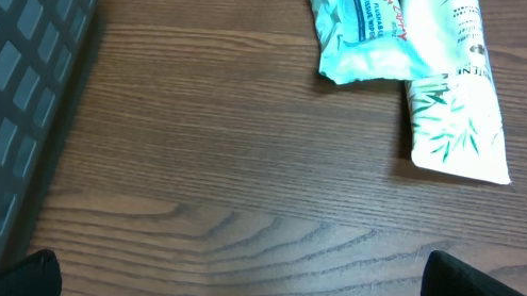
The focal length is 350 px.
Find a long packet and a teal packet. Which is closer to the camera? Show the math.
Long packet: at (458, 129), depth ~ 22.4 cm
Teal packet: at (367, 50), depth ~ 25.1 cm
Depths: 22.4 < 25.1
Closer: long packet
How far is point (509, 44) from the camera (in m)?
0.28
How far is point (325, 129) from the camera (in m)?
0.26
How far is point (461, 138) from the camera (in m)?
0.23
